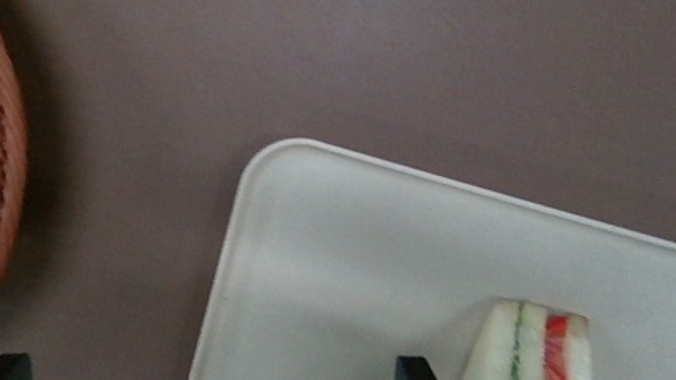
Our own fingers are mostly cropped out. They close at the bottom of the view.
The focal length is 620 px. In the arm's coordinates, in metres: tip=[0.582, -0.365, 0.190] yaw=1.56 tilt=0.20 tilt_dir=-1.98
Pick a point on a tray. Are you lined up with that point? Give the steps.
Tray: at (360, 260)
Where the gripper would land: (299, 230)
Error right in the image ≈ 0.033 m
Error up in the image ≈ -0.017 m
Image right, in the arm's axes = (cos(yaw), sin(yaw)) = (cos(1.56), sin(1.56)) = (0.011, 1.000)
Image up, in the arm's axes = (-sin(yaw), cos(yaw)) = (-1.000, 0.011)
Move = error right × image right + error up × image up = 0.033 × (0.011, 1.000) + (-0.017) × (-1.000, 0.011) = (0.017, 0.033) m
Goal = tip + move = (0.582, -0.365) + (0.017, 0.033) = (0.599, -0.332) m
Length of the move = √(0.017² + 0.033²) = 0.037 m
Lined up (within 0.02 m)? 0.037 ≥ 0.02, so no
